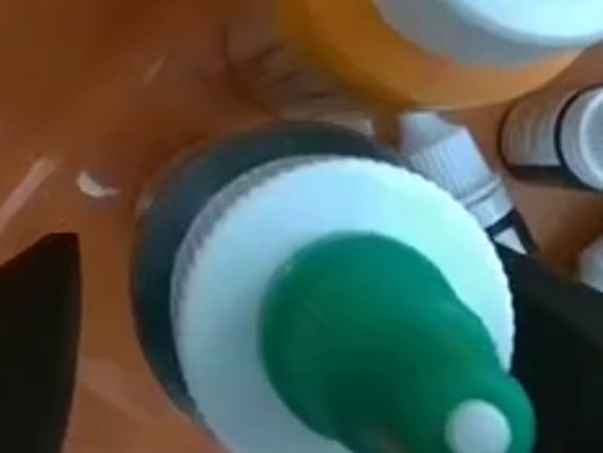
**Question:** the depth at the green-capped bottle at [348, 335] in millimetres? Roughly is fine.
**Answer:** 56 mm

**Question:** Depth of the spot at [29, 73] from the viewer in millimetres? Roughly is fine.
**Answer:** 121 mm

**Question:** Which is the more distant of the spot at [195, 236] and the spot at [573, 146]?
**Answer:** The spot at [573, 146]

